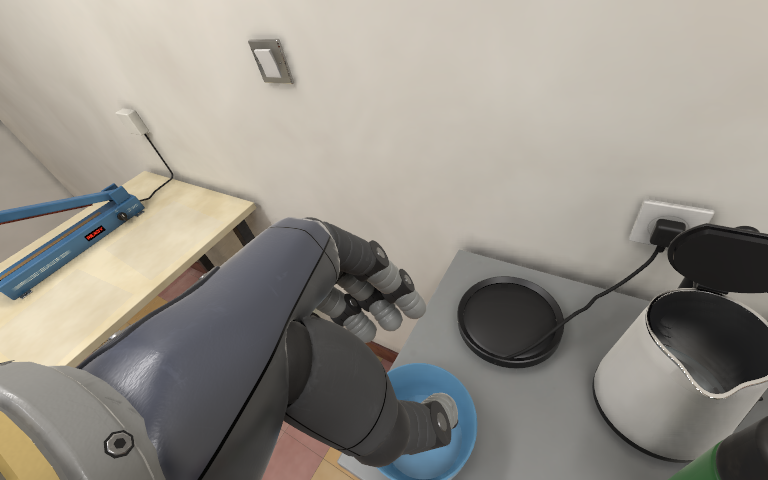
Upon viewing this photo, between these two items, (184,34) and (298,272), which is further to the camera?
(184,34)

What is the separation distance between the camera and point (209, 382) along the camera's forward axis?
0.071 meters

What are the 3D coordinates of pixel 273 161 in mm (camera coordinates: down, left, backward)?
(-217, 305, -1002)

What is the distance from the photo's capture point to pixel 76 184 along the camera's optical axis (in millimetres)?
2386

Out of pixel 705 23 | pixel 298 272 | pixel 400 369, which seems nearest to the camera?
pixel 298 272

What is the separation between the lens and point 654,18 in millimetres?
408

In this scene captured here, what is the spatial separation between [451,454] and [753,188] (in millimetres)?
540

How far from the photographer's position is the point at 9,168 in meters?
2.358

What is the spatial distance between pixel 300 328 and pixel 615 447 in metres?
0.590

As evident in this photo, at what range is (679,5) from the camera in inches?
15.40

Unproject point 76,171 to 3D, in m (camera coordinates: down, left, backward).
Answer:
(-0.408, 1.832, -2.161)

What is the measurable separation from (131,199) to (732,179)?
1.535 meters

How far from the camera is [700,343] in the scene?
1.628ft

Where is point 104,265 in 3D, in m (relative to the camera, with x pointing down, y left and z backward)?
(0.077, 0.845, -1.097)

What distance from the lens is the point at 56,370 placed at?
61 millimetres

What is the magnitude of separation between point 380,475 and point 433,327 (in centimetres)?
25.7

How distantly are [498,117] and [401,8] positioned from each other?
8.71 inches

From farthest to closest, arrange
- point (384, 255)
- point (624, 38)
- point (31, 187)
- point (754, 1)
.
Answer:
1. point (31, 187)
2. point (624, 38)
3. point (754, 1)
4. point (384, 255)

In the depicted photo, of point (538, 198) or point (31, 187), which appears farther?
point (31, 187)

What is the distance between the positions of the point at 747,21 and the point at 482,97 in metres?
0.296

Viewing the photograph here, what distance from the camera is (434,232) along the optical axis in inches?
33.64

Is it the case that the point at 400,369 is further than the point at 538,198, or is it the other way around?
the point at 538,198

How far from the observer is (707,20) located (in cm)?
38.8
